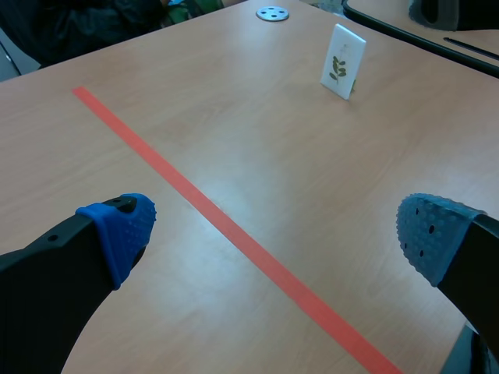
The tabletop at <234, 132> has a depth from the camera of 43.0 cm.
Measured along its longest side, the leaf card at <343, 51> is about 9.1 cm.
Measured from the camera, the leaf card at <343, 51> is 45.8 cm away.
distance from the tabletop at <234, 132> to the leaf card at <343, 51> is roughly 21.0 cm
